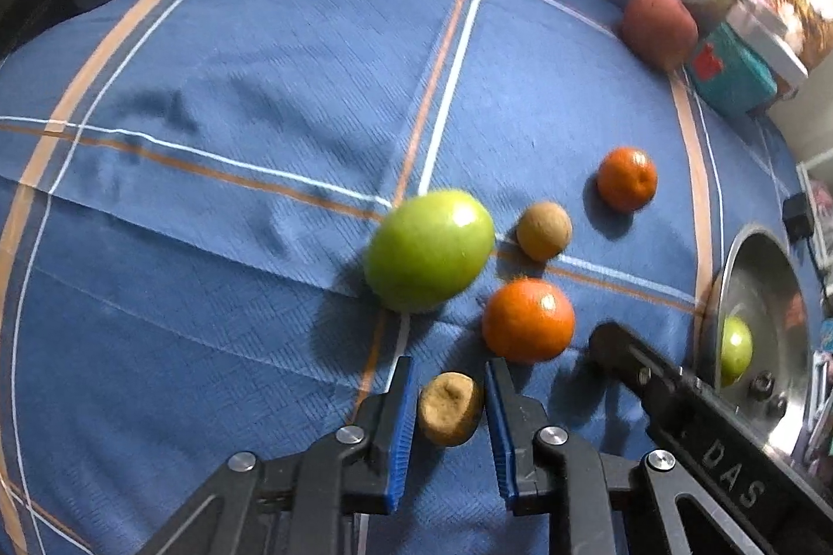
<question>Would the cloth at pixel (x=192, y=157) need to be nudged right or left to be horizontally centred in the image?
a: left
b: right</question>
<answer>b</answer>
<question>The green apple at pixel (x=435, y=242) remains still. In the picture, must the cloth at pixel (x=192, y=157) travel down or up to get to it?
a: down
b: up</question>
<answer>a</answer>
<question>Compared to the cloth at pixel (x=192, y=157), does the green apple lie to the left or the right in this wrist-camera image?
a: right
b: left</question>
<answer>a</answer>
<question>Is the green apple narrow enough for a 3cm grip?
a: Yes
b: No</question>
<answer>b</answer>
